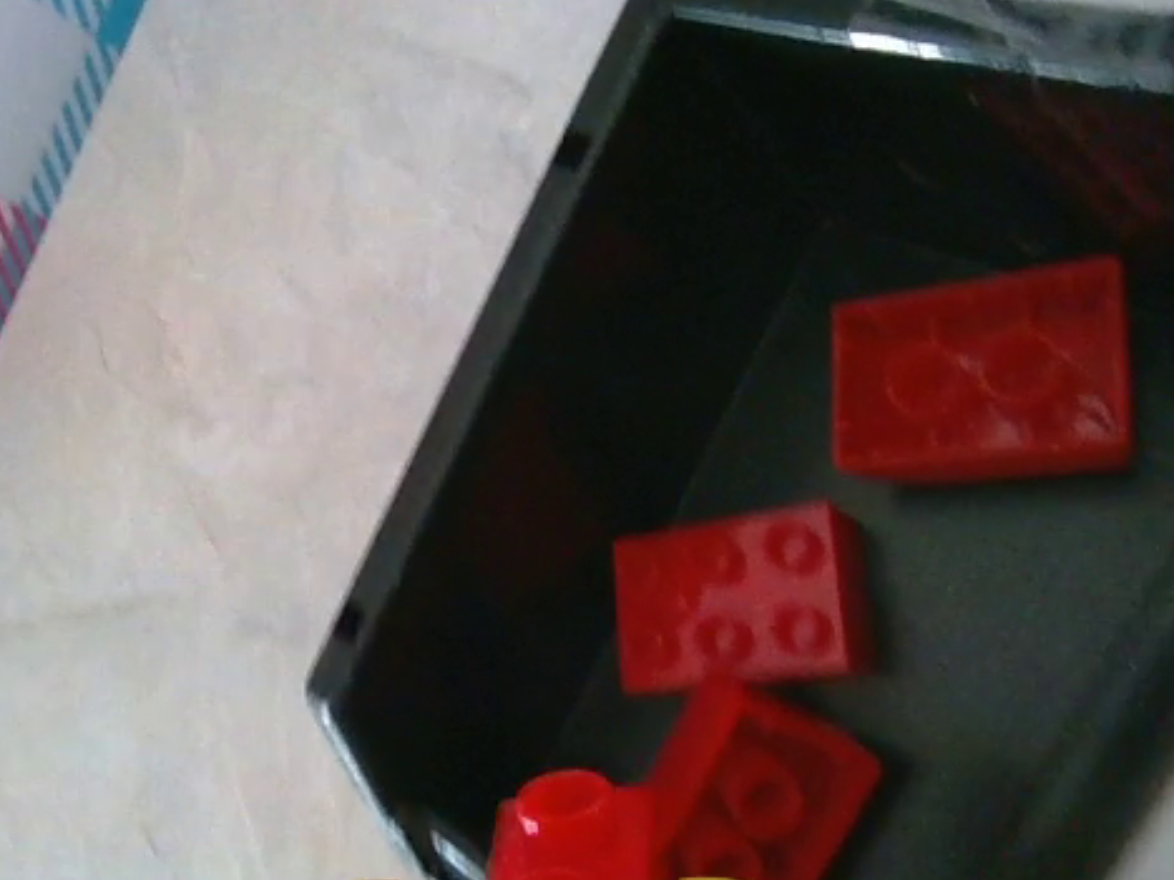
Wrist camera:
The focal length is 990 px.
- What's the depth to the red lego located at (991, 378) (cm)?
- 17.1 centimetres.
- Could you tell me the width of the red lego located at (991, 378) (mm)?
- 48 millimetres.
